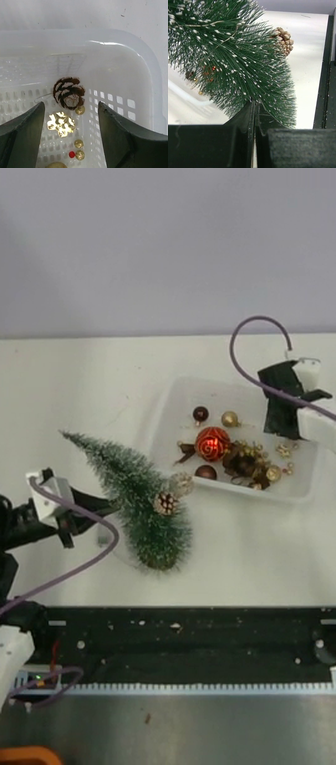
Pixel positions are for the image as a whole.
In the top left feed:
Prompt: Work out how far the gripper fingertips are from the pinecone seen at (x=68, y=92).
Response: I'd put it at 15 millimetres.

